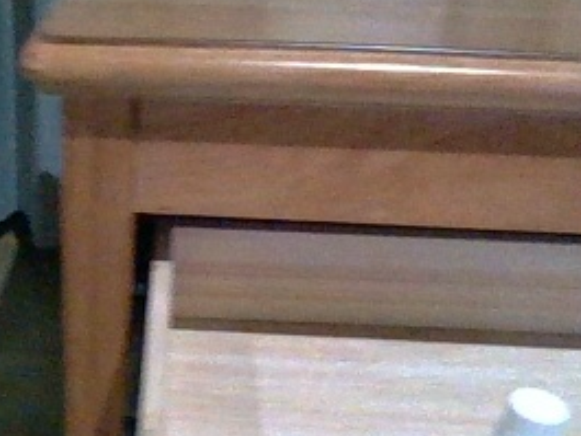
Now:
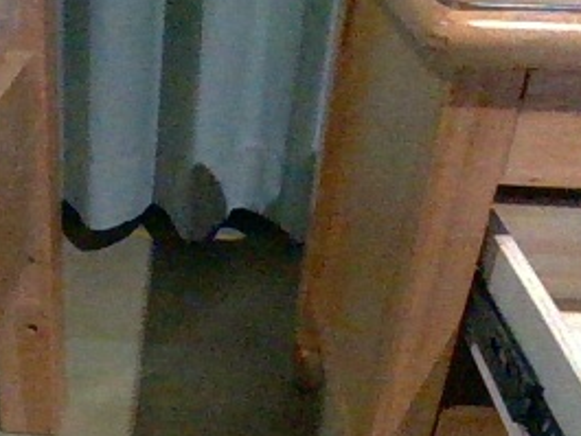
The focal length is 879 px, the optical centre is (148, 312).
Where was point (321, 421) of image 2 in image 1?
out of view
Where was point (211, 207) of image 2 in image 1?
hidden
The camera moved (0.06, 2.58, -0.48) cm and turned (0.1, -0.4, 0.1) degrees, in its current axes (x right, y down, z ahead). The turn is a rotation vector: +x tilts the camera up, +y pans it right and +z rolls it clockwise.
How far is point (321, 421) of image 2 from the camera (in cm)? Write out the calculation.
In image 1: out of view, so can't triangulate
Depth by eye ≈ 90.0 cm
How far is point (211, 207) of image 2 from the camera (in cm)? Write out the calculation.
In image 1: hidden, so can't triangulate
Depth by eye ≈ 115.6 cm
